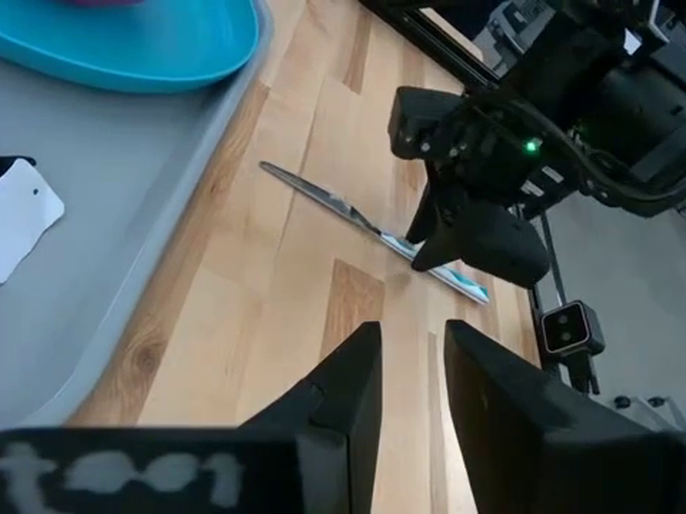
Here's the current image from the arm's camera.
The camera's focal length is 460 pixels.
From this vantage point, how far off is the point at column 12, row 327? 20.6 centimeters
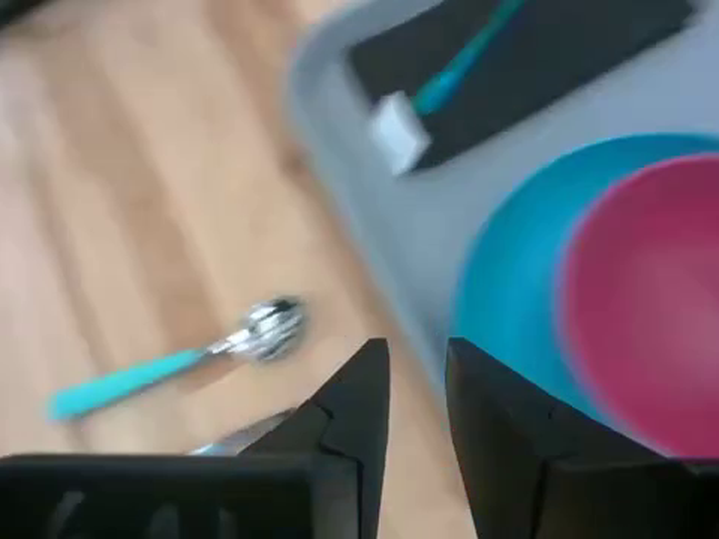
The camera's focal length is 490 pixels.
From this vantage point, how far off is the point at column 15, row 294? 38.8 centimeters
